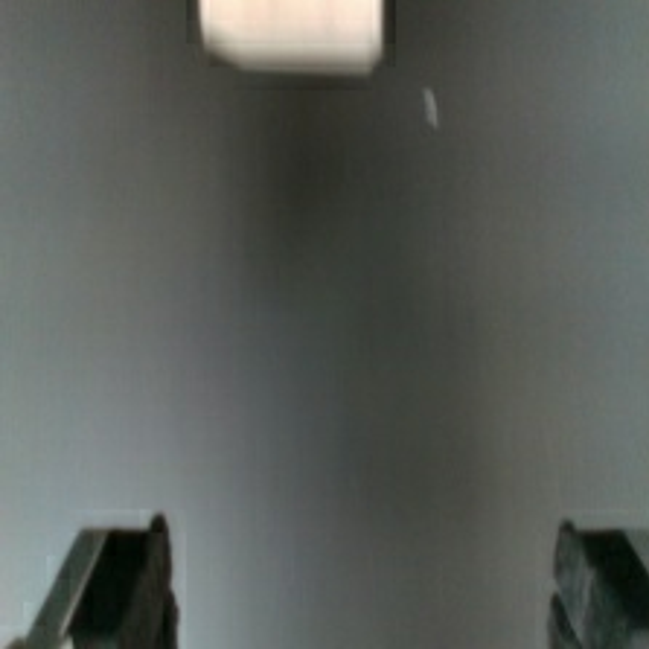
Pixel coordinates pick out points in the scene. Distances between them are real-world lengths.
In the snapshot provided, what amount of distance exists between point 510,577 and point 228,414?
0.261 ft

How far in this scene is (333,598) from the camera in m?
0.127

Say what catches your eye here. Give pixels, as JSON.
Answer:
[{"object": "white block", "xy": [292, 27]}]

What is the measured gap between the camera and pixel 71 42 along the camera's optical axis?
0.111 m

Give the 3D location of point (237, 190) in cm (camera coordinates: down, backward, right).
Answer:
(-1.9, -11.4, -2.2)

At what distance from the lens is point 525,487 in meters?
0.121

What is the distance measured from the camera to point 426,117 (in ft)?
0.361

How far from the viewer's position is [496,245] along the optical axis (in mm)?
113

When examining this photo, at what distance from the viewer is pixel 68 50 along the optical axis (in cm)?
11.1

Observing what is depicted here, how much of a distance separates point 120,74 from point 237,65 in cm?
2.8

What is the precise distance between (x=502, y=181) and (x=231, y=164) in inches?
2.61

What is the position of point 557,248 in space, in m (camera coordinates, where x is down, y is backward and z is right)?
(-0.010, -0.113, 0.057)

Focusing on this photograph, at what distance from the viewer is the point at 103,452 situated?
0.126m

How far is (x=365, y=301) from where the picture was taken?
11.7 centimetres
